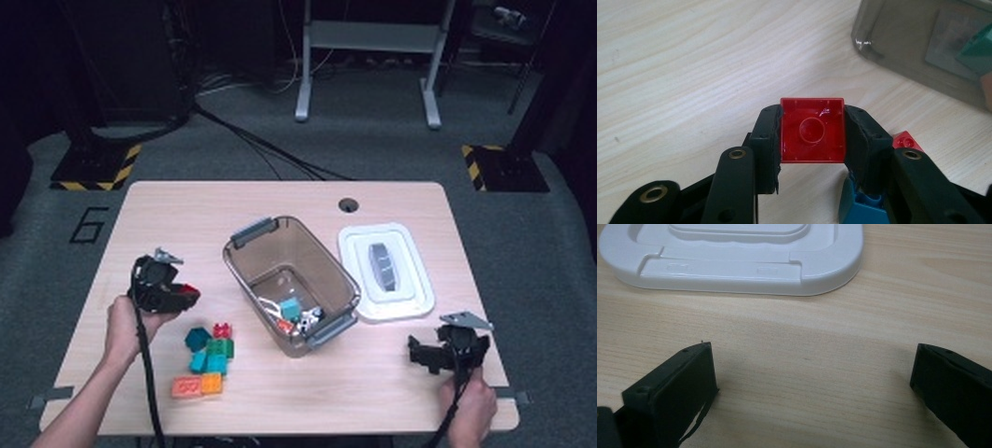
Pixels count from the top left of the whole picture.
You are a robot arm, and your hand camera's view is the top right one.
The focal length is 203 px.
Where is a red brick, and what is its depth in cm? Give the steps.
Location: (811, 130)
Edges: (813, 98), (813, 162)
Span in the image = 162 − 98 = 64 px
Actual span ≈ 3.3 cm
Depth = focal length × actual span / span in the image = 203 × 3.3 / 64 = 10.5 cm
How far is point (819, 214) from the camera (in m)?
0.155
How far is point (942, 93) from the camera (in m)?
0.186
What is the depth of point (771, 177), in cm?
7.9
